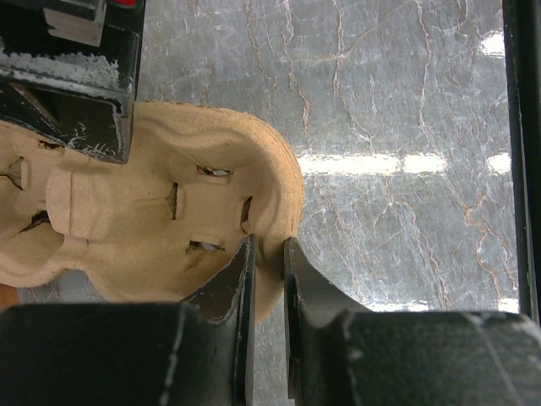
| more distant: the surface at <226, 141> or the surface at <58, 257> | the surface at <58, 257> |
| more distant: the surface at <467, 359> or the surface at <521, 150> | the surface at <521, 150> |
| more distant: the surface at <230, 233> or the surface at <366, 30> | the surface at <366, 30> |
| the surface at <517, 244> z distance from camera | 25.9 cm |
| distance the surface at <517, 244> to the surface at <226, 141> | 25.0 cm |
